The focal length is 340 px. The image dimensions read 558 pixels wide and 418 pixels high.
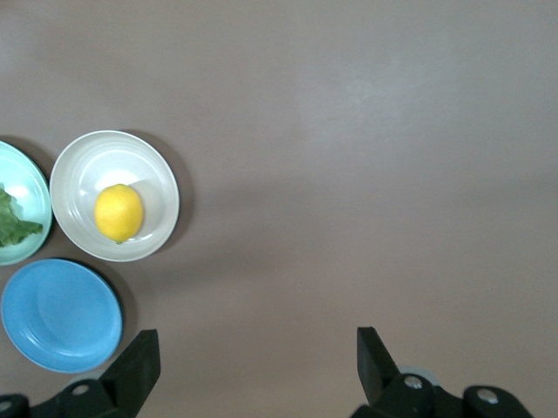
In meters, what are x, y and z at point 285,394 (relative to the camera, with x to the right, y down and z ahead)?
(0.007, 0.304, 0.555)

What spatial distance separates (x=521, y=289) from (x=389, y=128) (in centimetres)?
31.5

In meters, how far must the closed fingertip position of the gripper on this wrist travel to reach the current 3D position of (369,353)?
0.058

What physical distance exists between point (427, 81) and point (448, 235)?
22.4cm

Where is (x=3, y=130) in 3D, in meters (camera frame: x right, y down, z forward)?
(-0.430, -0.124, 0.517)

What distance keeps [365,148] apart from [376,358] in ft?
1.321

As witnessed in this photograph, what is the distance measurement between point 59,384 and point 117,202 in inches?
14.22

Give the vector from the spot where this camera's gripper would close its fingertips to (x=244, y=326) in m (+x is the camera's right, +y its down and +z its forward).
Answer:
(-0.048, 0.128, 0.379)

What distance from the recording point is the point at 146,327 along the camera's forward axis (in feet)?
1.820

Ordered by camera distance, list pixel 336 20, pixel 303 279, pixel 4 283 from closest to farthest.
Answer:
pixel 336 20
pixel 303 279
pixel 4 283

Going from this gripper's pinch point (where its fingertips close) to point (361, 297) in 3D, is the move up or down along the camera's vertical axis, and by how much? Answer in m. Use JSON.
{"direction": "down", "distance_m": 0.075}

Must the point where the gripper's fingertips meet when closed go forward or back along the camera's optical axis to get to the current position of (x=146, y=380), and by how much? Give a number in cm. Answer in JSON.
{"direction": "back", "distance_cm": 3.0}

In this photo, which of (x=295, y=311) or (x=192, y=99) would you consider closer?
(x=192, y=99)

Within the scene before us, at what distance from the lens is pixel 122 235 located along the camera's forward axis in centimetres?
48.0

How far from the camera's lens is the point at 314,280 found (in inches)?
20.56

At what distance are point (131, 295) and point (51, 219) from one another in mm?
169

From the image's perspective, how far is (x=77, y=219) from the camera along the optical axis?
0.522 m

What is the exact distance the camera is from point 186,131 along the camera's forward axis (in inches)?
19.66

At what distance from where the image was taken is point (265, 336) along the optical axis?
1.779 ft

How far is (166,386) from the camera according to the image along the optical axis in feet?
1.867

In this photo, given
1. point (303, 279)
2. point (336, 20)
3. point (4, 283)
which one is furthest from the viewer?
point (4, 283)

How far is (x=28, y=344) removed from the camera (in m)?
0.547

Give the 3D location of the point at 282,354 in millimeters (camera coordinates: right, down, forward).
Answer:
(1, 234, 544)

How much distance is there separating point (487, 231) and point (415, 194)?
121 millimetres

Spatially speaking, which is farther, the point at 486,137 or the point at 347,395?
the point at 347,395

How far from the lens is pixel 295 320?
53.4 cm

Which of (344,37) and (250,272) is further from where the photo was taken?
(250,272)
